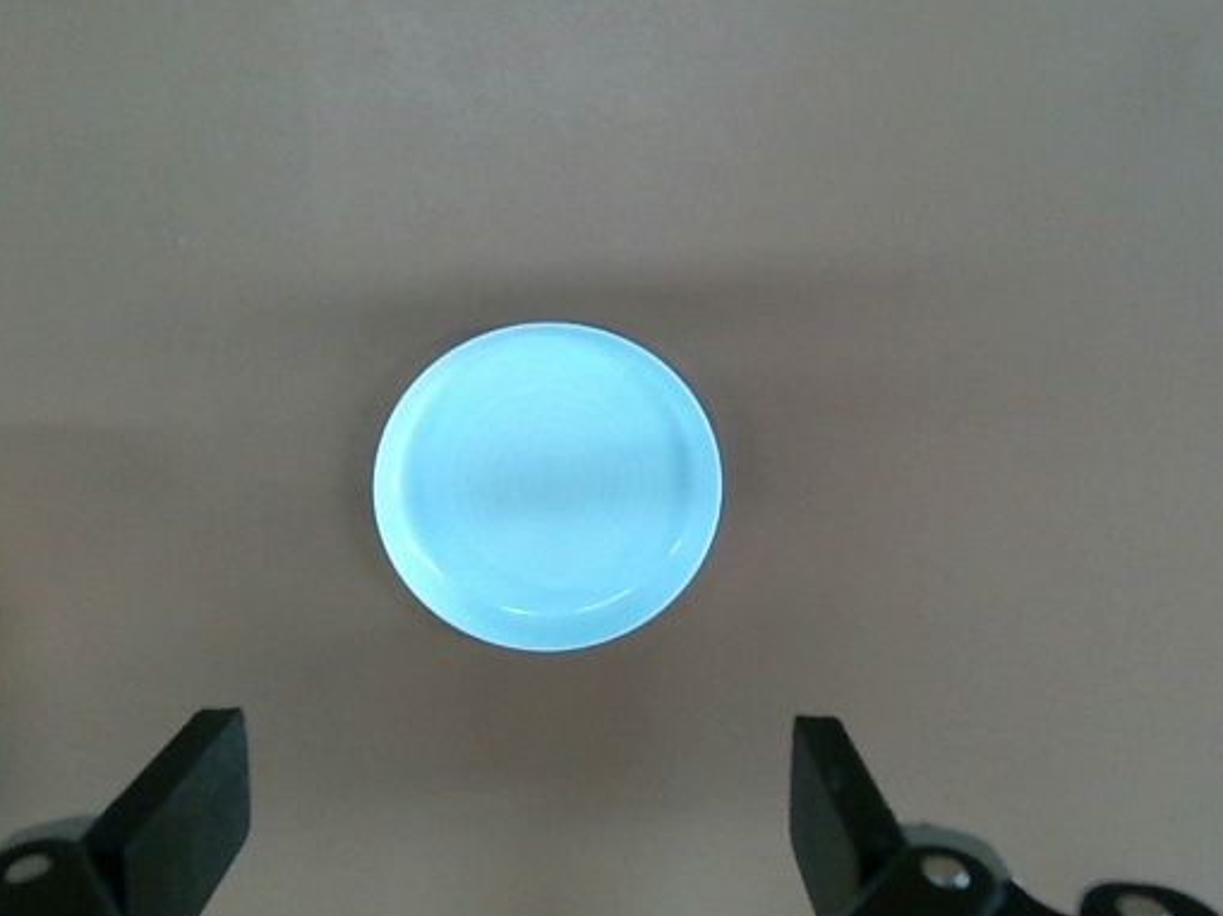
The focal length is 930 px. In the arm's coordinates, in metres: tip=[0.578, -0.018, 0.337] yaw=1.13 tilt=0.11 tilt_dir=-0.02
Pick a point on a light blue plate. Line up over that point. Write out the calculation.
Light blue plate: pixel (550, 478)
Spot straight below the gripper: (534, 374)
Gap right in the image ≈ 0.007 m
Gap up in the image ≈ -0.059 m
Image right, in the arm's axes = (cos(yaw), sin(yaw)) = (cos(1.13), sin(1.13)) = (0.427, 0.904)
Image up, in the arm's axes = (-sin(yaw), cos(yaw)) = (-0.904, 0.427)
Move = gap right × image right + gap up × image up = 0.007 × (0.427, 0.904) + (-0.059) × (-0.904, 0.427) = (0.056, -0.019) m
New position = tip + move = (0.578, -0.018) + (0.056, -0.019) = (0.634, -0.037) m
Distance to move = √(0.056² + (-0.019)²) = 0.059 m
Lined up already (within 0.02 m)? 0.059 ≥ 0.02, so no
